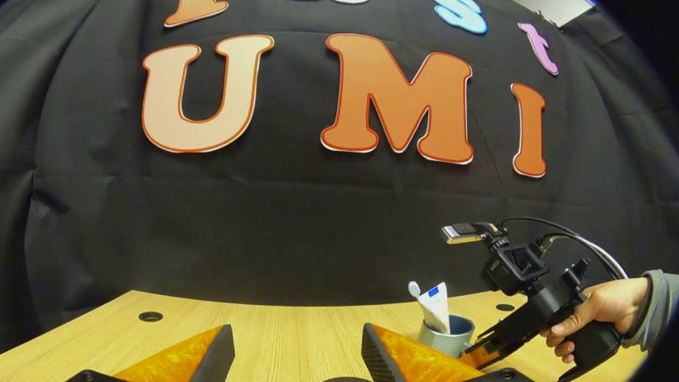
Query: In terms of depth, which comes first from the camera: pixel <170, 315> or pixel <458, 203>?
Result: pixel <170, 315>
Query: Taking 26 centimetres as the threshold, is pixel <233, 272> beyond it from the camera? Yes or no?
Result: Yes.
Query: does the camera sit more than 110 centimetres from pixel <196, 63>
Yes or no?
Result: No.
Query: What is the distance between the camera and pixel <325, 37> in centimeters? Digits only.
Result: 56.6
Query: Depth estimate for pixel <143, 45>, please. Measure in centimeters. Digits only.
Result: 49.8
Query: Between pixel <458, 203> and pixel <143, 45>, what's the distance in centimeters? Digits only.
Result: 100.7
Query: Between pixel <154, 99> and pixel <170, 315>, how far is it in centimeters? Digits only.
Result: 60.1
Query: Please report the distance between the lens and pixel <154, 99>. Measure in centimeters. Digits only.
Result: 50.6
